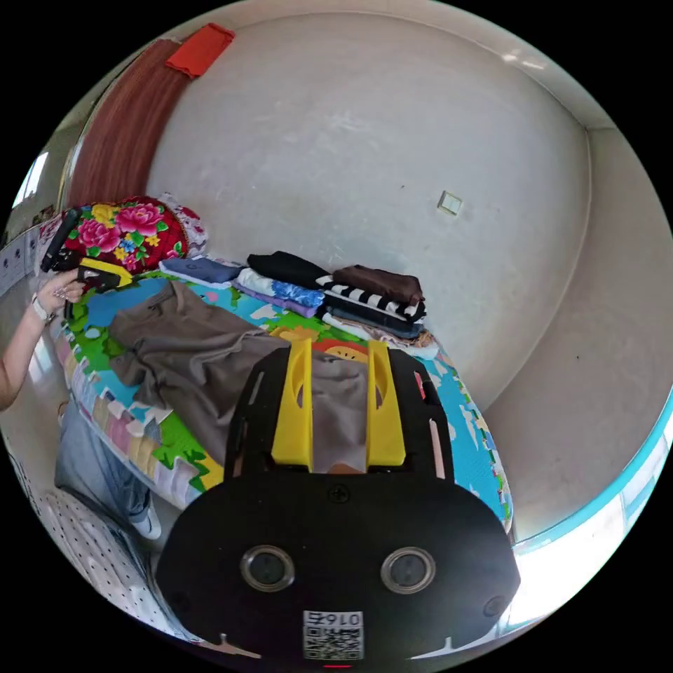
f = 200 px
how far away is the surface at (398, 253) from the surface at (216, 342)

117.0 cm

For this image, determine the depth of the surface at (216, 342).

58.0 cm

what is distance between the surface at (472, 410) and the surface at (440, 179)

133.8 cm

Estimate depth: the surface at (440, 179).

88.9 cm

Estimate, in the real 3D scene, the distance from the surface at (495, 427) to the surface at (468, 217).

190.0 cm

How far does the surface at (495, 427) lie from the point of view of this shot?

149.9 cm

For the surface at (398, 253) and the surface at (472, 410), whose distance to the camera is larger?

the surface at (398, 253)

How much distance separates the camera from the surface at (468, 217)?

97.6 cm

